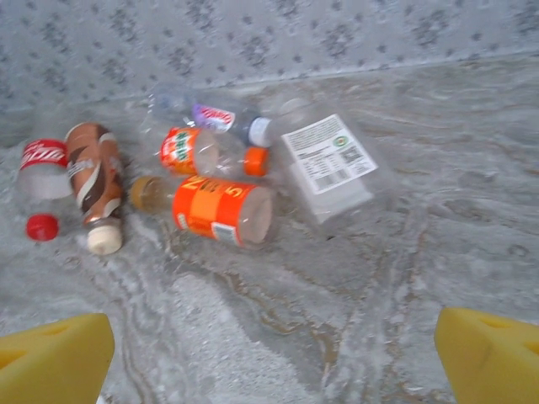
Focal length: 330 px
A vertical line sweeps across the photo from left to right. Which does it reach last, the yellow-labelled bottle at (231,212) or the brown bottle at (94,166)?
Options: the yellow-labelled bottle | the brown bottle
the yellow-labelled bottle
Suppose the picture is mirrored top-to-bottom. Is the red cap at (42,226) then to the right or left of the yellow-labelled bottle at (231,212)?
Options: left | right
left
